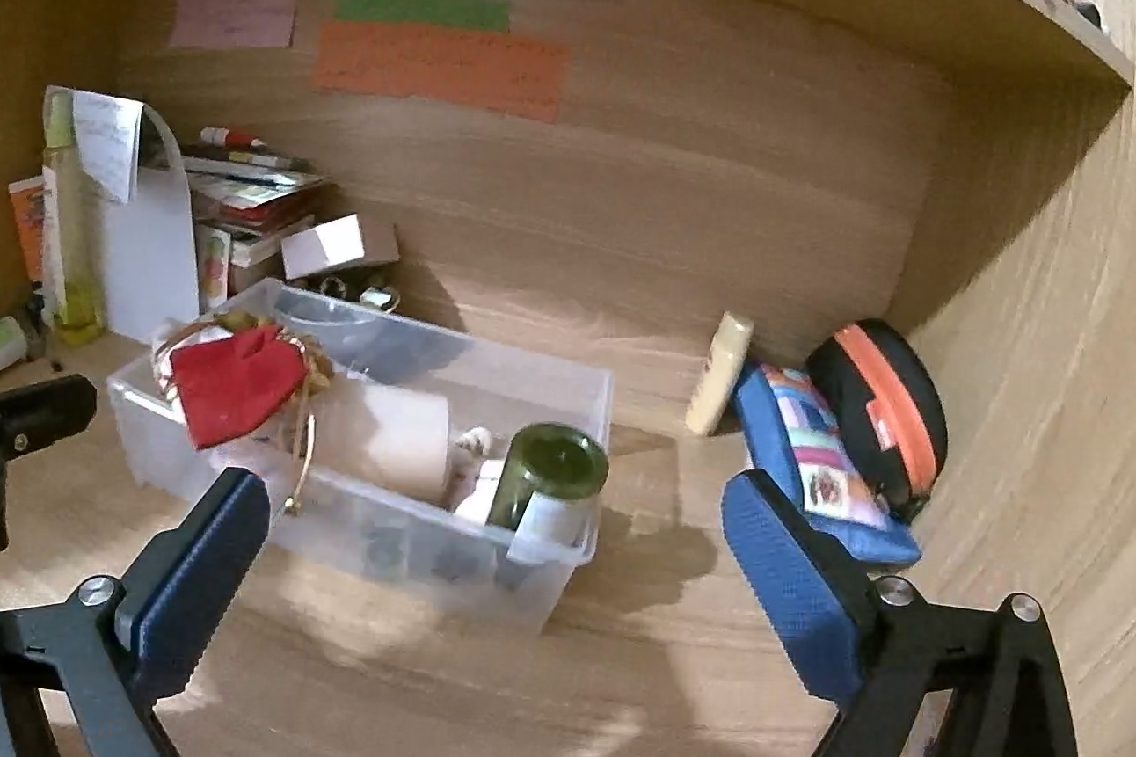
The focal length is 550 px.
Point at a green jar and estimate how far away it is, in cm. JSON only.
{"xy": [557, 467], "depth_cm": 20.9}
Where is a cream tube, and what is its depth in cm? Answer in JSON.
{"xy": [732, 336], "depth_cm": 37.9}
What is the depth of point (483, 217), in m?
0.439
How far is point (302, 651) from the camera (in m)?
0.210
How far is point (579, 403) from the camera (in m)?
0.357
